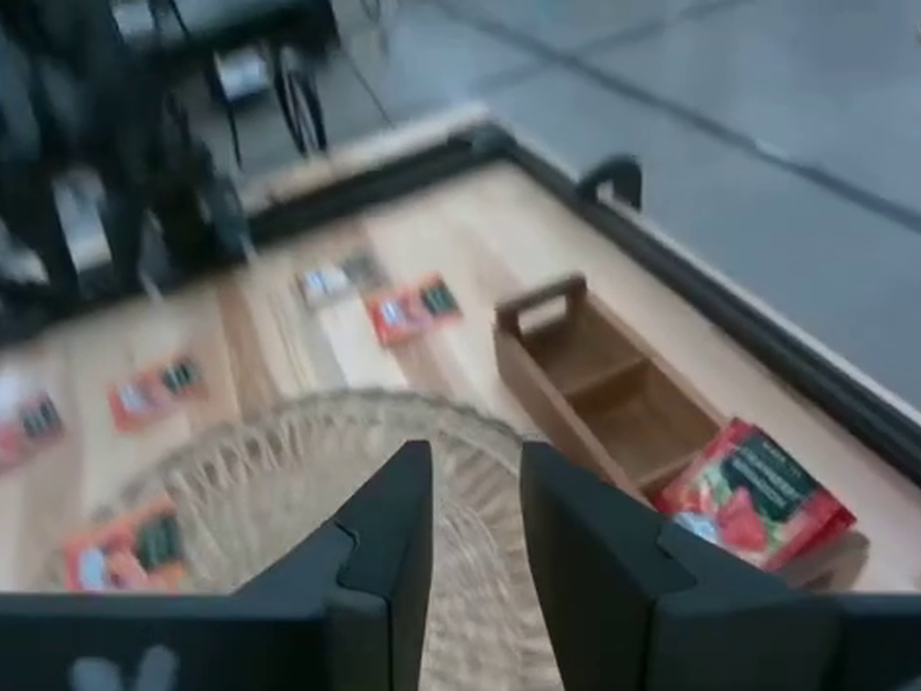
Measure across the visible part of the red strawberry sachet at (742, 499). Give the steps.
Real span ≈ 6.4 cm
Opposite edges: (698, 458), (800, 554)
Apparent span = √((800 - 698)² + (554 - 458)²) = 140 px
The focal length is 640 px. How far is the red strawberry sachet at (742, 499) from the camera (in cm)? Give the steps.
Depth = focal length × real span / apparent span = 640 × 6.4 / 140 = 29.3 cm
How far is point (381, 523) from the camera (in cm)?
7.5
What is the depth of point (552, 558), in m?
0.087
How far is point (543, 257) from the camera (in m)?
0.576
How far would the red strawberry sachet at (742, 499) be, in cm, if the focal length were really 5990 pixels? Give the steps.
Depth = focal length × real span / apparent span = 5990 × 6.4 / 140 = 273.8 cm
